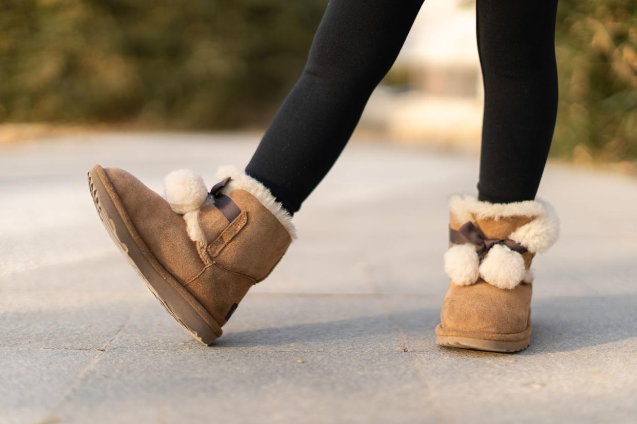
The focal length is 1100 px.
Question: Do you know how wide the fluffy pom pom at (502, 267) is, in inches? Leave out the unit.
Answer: 1.7

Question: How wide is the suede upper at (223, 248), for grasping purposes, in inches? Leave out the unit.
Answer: 4.0

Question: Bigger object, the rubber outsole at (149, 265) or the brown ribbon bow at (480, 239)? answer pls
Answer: rubber outsole

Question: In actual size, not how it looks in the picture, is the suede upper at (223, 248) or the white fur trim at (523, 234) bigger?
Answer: suede upper

